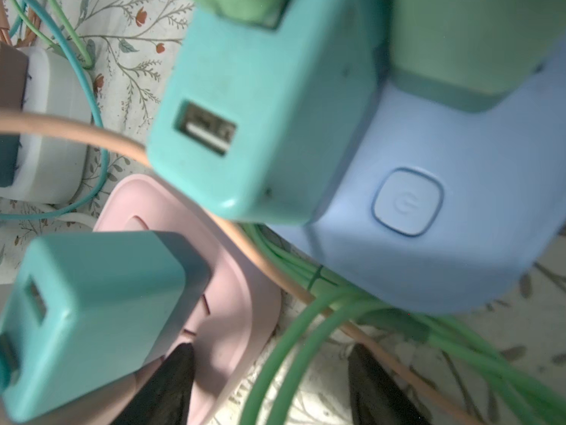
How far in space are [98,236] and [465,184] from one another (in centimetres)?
10.3

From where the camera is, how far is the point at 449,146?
2.62 inches

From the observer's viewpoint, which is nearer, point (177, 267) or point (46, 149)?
point (177, 267)

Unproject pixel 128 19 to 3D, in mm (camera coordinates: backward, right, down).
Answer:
(-169, -105, -123)

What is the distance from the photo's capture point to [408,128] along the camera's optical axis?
7.0 centimetres

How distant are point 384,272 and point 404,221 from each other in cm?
1.4

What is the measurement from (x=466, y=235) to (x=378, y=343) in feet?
0.178

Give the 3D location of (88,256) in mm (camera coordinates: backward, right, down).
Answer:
(-67, -52, 11)

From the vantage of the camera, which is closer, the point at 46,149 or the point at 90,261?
the point at 90,261

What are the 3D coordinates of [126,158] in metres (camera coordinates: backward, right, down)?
(-0.163, -0.102, -0.033)

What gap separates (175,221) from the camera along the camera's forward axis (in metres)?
0.103

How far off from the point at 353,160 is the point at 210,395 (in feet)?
0.307

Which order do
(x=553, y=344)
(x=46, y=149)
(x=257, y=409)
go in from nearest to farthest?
(x=257, y=409)
(x=553, y=344)
(x=46, y=149)

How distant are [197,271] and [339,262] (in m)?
0.049

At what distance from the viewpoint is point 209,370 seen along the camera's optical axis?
3.75 inches

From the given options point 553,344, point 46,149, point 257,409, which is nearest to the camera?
point 257,409

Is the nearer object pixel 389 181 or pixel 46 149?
pixel 389 181

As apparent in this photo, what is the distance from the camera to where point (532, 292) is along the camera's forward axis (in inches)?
3.26

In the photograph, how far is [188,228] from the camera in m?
0.101

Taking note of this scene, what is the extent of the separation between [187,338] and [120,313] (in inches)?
1.57

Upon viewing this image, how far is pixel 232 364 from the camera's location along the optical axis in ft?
0.302

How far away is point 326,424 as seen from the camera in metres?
0.105

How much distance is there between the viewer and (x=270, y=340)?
0.116 meters
